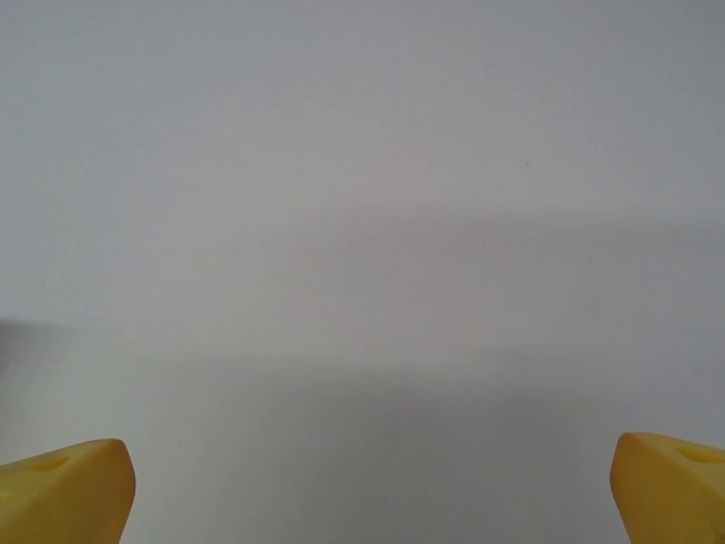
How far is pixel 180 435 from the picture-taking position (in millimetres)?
173

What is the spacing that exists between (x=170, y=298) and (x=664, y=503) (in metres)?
0.188

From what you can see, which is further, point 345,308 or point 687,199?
point 687,199

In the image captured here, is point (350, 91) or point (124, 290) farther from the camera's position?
point (350, 91)

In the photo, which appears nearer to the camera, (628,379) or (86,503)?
(86,503)

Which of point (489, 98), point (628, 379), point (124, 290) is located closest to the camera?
point (628, 379)

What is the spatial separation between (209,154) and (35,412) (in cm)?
15.1

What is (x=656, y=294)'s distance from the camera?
0.207 m

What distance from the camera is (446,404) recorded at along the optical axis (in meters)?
0.179

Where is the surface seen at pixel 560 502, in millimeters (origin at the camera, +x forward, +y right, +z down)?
(158, 66, 76)

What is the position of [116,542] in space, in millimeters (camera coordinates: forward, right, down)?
(90, -46, 51)

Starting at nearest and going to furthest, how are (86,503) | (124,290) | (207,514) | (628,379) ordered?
1. (86,503)
2. (207,514)
3. (628,379)
4. (124,290)

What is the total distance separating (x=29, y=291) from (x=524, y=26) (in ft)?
1.154

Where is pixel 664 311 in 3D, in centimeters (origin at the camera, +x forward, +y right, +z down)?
(20.3, 12.8, 1.7)

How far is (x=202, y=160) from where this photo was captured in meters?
0.264

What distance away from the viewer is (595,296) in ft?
0.680

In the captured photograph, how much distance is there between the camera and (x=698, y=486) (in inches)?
2.81

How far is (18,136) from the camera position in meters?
0.278

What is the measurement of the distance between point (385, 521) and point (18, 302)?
17.8 centimetres

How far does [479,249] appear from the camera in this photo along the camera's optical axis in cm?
22.4

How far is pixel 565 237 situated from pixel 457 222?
0.051 metres

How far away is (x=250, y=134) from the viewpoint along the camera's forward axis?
277 millimetres

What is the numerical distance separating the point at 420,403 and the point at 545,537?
2.30 inches
